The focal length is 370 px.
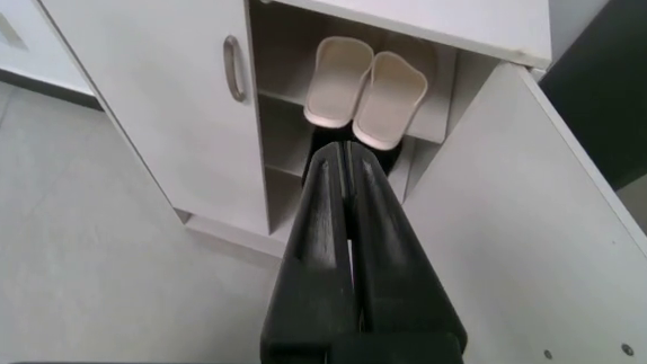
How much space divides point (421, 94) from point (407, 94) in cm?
2.1

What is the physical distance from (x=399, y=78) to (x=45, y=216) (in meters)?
1.046

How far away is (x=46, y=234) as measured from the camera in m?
0.999

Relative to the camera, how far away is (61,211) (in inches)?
40.70

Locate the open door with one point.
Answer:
(499, 221)

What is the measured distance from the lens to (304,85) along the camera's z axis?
0.611 metres

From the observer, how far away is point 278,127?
814 mm

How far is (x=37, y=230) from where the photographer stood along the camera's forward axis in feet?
3.293

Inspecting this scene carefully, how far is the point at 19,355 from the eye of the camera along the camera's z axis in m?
0.861

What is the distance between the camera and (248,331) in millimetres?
907

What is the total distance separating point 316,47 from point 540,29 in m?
0.363

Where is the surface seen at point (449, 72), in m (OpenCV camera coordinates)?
(0.208, -0.182, 0.611)

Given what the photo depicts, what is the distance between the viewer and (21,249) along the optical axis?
0.975m

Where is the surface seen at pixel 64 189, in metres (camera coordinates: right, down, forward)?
(-0.768, 0.023, 1.067)

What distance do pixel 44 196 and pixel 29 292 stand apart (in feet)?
0.923
